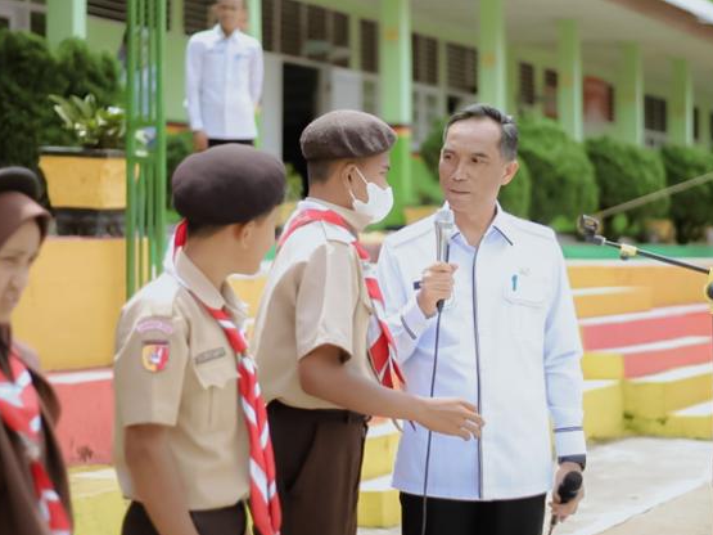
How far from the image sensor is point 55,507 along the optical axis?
8.86 ft

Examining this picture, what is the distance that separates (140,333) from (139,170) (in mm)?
5552

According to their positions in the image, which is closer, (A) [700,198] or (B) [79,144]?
(B) [79,144]

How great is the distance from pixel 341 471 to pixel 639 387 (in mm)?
8681

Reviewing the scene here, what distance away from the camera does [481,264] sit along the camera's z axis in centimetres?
404

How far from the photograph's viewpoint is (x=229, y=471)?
306 cm

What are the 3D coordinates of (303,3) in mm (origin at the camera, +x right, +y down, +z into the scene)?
(-672, -3374, 19012)

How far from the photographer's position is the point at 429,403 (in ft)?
11.7

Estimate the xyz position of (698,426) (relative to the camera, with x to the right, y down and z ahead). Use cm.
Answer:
(273, 127, 1179)

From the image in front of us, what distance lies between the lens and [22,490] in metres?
2.55

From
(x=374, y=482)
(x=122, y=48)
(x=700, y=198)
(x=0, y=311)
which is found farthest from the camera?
(x=700, y=198)

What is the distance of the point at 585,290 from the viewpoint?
14236mm

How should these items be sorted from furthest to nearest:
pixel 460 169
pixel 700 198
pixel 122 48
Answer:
pixel 700 198, pixel 122 48, pixel 460 169

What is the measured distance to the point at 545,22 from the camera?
2204cm

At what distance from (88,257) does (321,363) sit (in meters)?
4.88

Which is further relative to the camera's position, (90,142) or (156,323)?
(90,142)

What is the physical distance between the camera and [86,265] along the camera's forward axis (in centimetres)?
813

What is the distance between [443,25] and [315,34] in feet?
12.9

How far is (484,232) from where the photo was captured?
409 centimetres

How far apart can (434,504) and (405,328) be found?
1.56 ft

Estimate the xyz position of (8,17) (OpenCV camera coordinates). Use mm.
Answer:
(-3282, -2359, 14159)

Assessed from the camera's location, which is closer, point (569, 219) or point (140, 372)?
point (140, 372)

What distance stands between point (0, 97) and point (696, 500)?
16.5 ft
